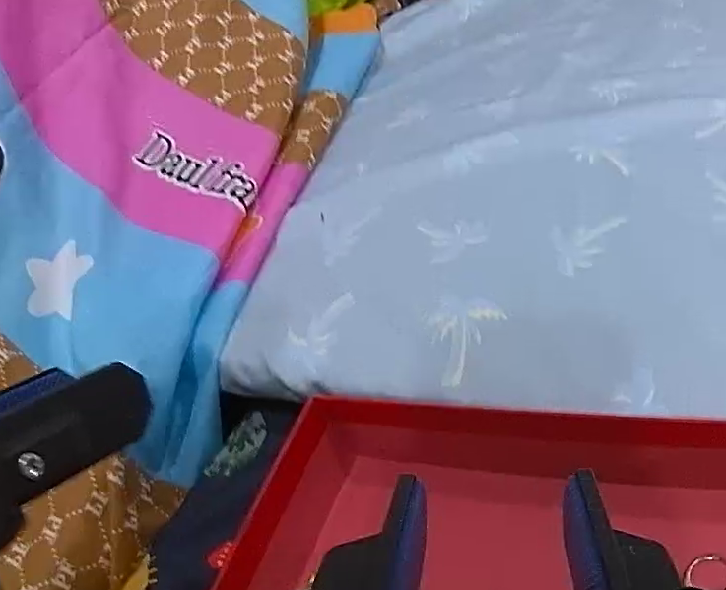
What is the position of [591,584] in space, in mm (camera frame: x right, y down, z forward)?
(34, 45, 82)

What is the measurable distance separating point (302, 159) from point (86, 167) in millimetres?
178

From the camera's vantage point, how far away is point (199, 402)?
369 millimetres

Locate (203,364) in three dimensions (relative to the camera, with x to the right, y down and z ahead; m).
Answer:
(-0.101, 0.042, 0.372)

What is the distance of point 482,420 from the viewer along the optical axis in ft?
0.791

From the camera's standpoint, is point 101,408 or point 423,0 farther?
point 423,0

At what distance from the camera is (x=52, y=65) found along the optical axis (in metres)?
0.440

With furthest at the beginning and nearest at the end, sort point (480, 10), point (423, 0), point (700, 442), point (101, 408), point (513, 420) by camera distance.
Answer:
point (423, 0), point (480, 10), point (513, 420), point (700, 442), point (101, 408)

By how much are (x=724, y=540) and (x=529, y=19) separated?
58.1cm

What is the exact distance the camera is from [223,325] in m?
0.381

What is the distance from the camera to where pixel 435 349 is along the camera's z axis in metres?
0.294

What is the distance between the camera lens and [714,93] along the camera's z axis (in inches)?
14.49

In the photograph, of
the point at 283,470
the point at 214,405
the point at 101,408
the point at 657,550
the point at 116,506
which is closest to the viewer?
the point at 657,550

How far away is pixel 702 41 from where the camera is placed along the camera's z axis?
1.440 feet

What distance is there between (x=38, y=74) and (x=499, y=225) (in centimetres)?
38.8

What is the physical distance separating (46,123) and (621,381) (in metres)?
0.453

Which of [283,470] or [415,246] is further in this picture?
[415,246]

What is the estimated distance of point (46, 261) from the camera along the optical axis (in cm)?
41.1

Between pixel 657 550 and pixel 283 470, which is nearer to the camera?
pixel 657 550

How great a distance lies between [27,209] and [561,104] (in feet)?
1.341

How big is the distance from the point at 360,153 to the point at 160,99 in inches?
7.18

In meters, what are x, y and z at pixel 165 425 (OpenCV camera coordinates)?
(-0.125, 0.076, 0.358)

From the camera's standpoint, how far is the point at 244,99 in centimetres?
49.9
